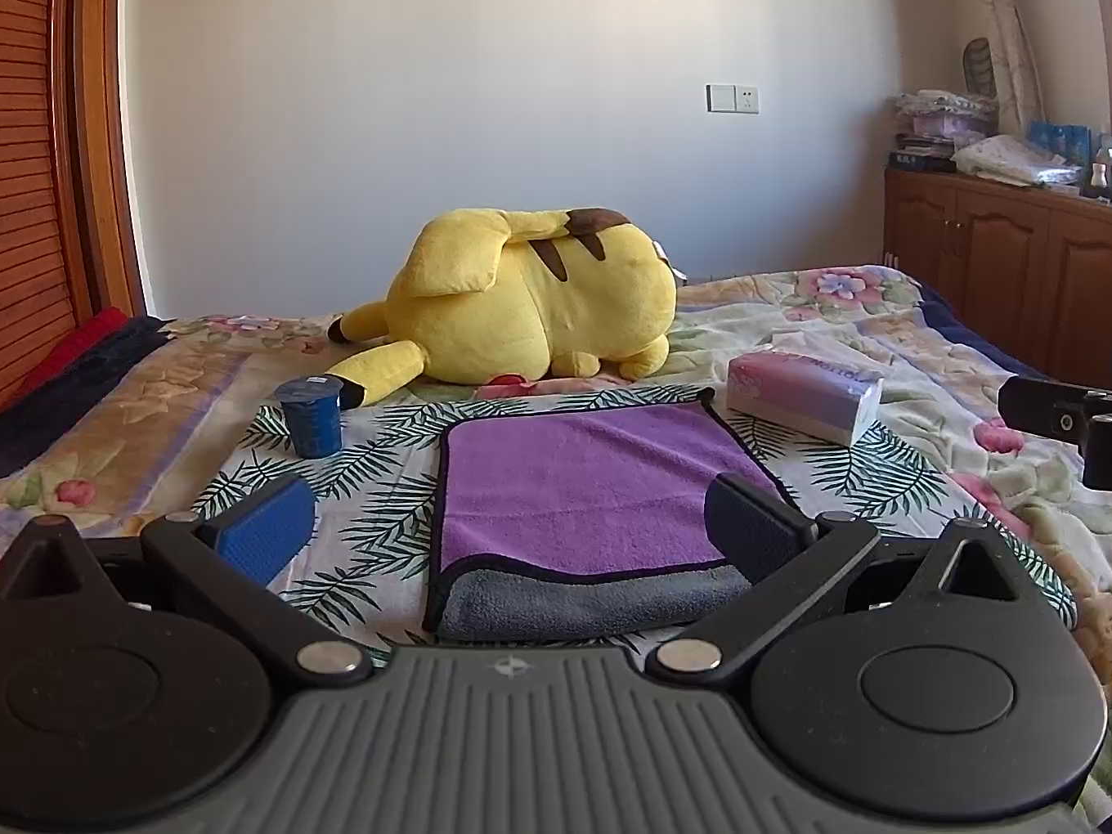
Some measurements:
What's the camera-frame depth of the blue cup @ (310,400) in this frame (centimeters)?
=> The blue cup @ (310,400) sits about 54.9 centimeters away.
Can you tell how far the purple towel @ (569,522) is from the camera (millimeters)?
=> Its depth is about 448 millimeters.
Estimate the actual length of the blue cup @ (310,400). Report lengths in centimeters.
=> I'd guess 7.9 centimeters.
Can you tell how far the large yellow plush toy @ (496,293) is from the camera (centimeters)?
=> About 75.2 centimeters.
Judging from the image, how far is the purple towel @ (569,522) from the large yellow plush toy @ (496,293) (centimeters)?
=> Just about 36.7 centimeters.
